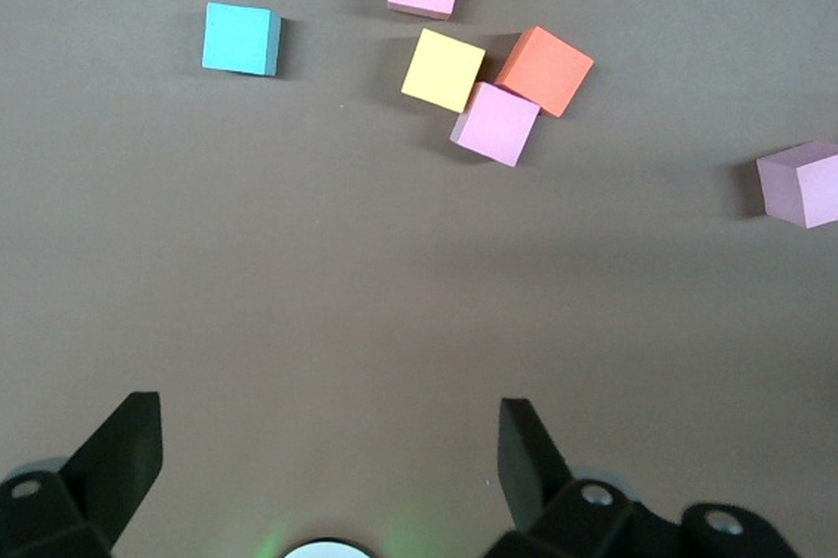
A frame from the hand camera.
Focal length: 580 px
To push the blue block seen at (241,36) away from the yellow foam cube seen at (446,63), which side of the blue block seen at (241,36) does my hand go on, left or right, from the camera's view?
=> right
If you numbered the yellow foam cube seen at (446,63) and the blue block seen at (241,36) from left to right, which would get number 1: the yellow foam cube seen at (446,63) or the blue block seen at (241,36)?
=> the blue block
